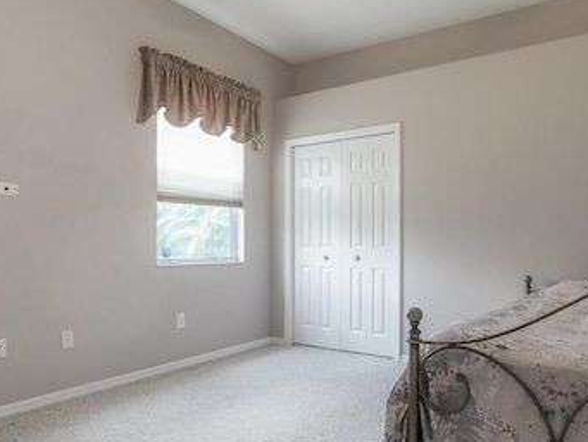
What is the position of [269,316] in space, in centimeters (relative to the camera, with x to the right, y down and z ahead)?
(-20, 99, 441)

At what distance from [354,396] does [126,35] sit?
301 cm

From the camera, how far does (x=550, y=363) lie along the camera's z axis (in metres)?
1.08

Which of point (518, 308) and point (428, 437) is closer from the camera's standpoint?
point (428, 437)

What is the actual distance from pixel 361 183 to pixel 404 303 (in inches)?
45.6

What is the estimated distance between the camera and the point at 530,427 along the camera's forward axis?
3.52 feet

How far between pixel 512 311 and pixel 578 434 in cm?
90

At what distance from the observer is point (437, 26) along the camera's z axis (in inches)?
149

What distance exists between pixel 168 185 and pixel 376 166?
1.73 m

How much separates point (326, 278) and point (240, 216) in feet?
3.30

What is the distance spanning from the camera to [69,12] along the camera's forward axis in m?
3.26

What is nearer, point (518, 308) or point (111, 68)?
point (518, 308)

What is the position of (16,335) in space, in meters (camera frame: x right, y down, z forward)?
(-1.60, 0.71, 2.88)

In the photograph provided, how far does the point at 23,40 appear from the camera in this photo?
120 inches

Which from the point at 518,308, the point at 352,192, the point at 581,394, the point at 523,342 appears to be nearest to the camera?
the point at 581,394

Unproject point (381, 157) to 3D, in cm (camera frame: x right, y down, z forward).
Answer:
(82, -55, 379)

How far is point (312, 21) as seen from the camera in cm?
393

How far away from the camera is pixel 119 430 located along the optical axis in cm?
242

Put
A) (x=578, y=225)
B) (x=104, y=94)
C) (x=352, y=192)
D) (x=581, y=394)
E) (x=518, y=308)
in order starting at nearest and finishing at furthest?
(x=581, y=394), (x=518, y=308), (x=578, y=225), (x=104, y=94), (x=352, y=192)

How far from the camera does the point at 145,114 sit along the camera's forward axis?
11.5 ft

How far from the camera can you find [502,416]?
44.1 inches

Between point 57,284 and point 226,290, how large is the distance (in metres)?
1.34
